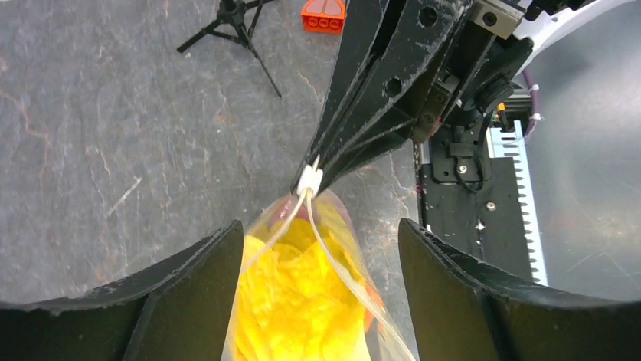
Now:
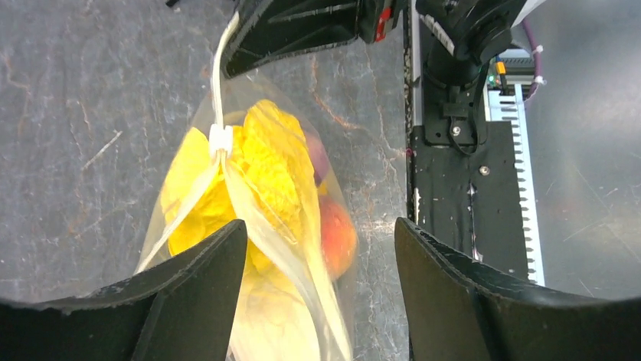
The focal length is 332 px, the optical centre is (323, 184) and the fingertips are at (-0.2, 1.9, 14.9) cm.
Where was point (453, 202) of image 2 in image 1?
[463, 237]
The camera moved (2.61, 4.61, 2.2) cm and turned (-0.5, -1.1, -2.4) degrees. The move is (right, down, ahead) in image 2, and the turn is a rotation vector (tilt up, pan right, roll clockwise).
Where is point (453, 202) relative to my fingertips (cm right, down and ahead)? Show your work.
Match in image 1: (463, 237)
Lens distortion: small
With the camera's turn undone = (463, 237) rotated by (0.5, 1.1, 2.4) degrees = (468, 240)
Parallax in y = 240 - 202 = 38 px
Pixels from centre = 240 - 184 = 56 px
Depth = (focal length * move down - pixels from centre * move ahead) / parallax = (332 * 4.61 - 56 * 2.2) / 38 = (1530.52 - 123.2) / 38 = 1407.32 / 38 = 37.0 cm
Right of the camera = (x - centre x) * depth / focal length = (453 - 323) * 37.0 / 332 = 14.5 cm
Down from the camera = (y - centre y) * depth / focal length = (202 - 184) * 37.0 / 332 = 2.0 cm
From the fingertips = (right, down, depth) - fingertips = (14.5, 2.0, 37.0) - (-0.2, 1.9, 14.9) = (14.7, 0.1, 22.1) cm
If I closed now, would that point be between the fingertips? no
